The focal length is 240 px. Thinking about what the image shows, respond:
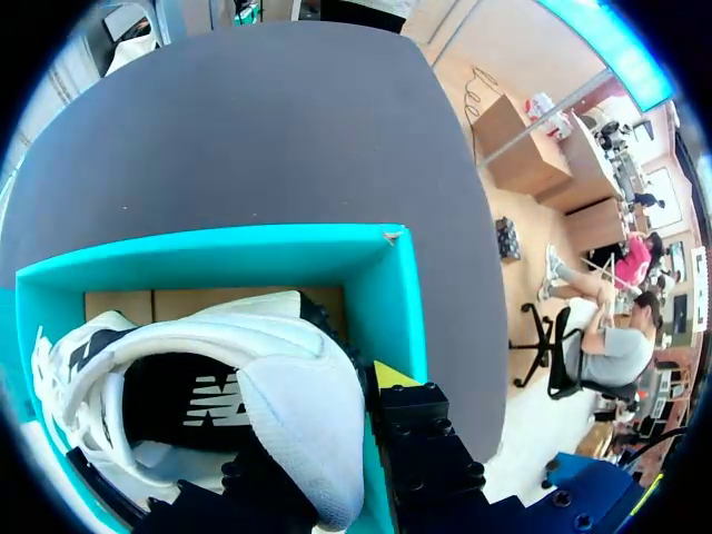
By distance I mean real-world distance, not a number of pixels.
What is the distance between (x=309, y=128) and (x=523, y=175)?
1.59 meters

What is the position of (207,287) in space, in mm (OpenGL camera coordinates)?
(-142, -15, -196)

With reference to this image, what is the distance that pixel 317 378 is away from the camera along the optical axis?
0.07m

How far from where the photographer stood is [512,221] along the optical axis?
50.27 inches

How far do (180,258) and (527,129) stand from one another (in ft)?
4.00

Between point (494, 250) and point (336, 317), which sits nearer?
point (336, 317)

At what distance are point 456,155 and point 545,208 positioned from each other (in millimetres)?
2025

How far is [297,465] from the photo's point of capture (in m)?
0.05

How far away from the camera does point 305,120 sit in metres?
0.26

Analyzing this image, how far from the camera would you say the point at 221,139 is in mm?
232

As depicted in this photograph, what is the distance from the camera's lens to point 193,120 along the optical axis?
0.737ft

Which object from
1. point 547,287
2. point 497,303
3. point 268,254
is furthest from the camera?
point 547,287

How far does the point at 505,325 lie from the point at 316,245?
31.6 centimetres

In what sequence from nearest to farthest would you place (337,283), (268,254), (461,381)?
(268,254) < (337,283) < (461,381)

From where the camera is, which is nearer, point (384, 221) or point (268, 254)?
point (268, 254)

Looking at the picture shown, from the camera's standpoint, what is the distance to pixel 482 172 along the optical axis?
1372mm

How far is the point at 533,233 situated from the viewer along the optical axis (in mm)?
1423

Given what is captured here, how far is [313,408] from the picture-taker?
66mm

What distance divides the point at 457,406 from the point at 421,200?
10.83 inches

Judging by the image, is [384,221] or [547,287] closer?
[384,221]

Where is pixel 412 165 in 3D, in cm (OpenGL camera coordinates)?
(7.9, 14.5, -28.9)

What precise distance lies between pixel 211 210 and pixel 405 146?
0.26 m

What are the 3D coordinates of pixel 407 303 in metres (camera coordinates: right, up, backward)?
(0.024, -0.014, -0.104)
